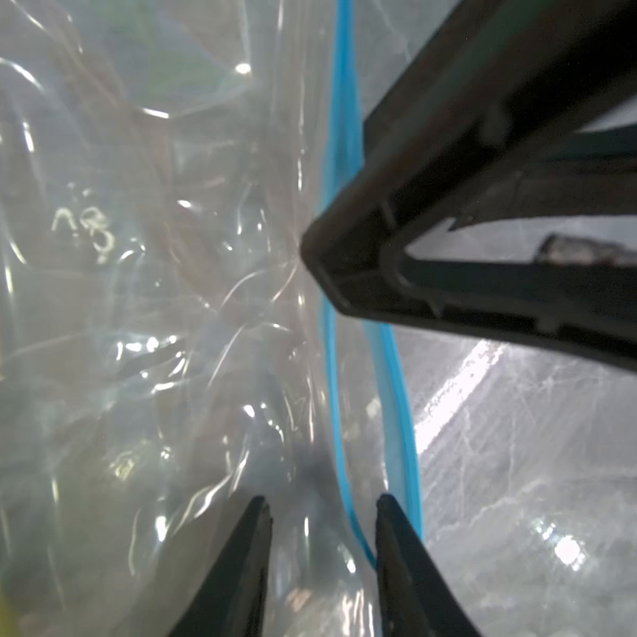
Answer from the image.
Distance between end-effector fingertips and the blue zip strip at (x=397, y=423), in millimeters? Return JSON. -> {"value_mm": 34}
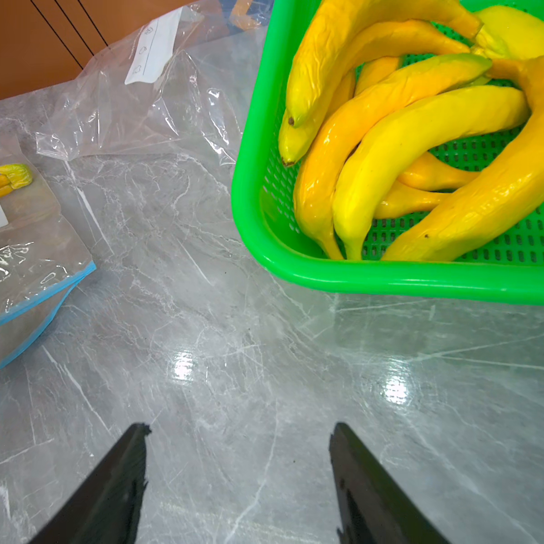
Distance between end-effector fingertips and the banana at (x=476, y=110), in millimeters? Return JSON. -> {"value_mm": 249}
